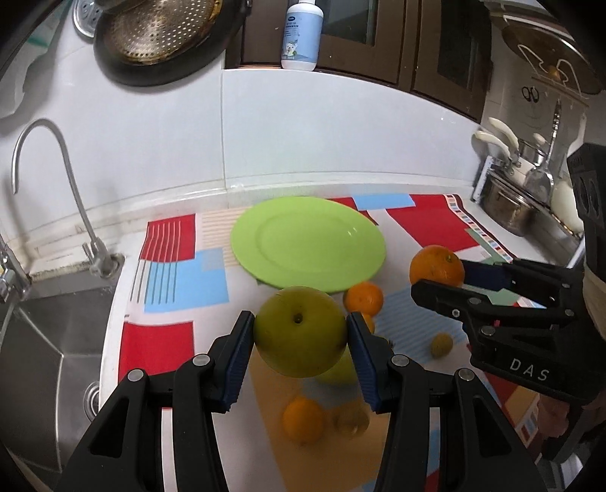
1. Could you estimate how far the patterned cloth located at (171,276) is from the camera in cm?
26.8cm.
2. Could you estimate how far the surface at (278,304) is from the camera in cm?
10.7cm.
3. Could you estimate how far the surface at (336,428) is from the camera in cm?
15.4cm.
